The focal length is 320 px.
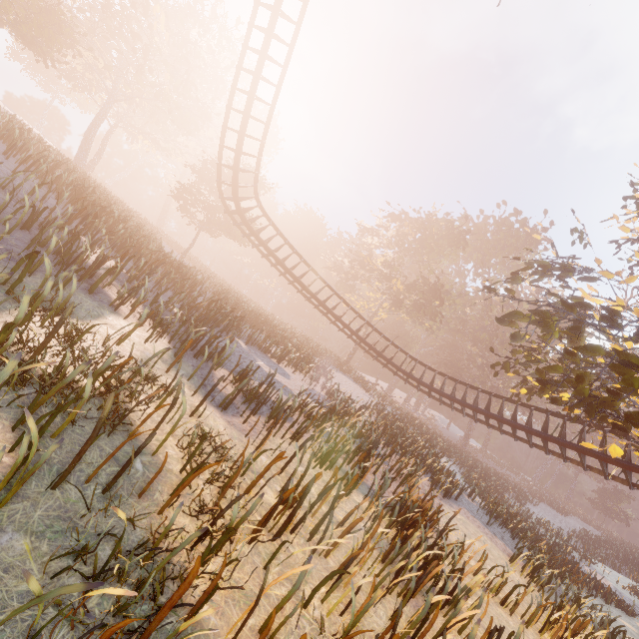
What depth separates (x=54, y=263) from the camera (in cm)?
796

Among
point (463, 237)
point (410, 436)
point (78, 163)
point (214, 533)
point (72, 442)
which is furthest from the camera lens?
point (463, 237)

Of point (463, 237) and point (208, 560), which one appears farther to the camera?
point (463, 237)

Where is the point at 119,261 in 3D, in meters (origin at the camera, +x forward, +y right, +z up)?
(8.95, -5.61, 1.64)

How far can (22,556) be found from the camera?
9.32 feet

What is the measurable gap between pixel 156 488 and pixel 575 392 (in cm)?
1329

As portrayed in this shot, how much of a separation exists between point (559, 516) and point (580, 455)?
4445cm

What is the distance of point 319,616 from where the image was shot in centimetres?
453

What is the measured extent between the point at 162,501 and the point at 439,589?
6457mm

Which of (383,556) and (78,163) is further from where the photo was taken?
(78,163)

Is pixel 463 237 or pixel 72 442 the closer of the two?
pixel 72 442

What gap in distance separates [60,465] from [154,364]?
3.35m

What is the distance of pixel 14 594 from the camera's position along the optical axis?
2.60 metres

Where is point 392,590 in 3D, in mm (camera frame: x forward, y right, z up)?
(6059, 1392, -5140)

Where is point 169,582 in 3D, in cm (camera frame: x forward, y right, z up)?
(352, -166, -290)

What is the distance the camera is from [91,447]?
4.30 m

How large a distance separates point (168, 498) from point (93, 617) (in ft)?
5.51

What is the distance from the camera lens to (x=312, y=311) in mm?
67250

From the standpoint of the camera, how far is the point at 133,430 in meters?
4.84

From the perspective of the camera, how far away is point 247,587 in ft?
13.6

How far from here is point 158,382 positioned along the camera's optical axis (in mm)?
6879

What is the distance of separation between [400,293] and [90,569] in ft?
134

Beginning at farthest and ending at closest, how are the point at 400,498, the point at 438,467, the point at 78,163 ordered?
the point at 78,163, the point at 438,467, the point at 400,498
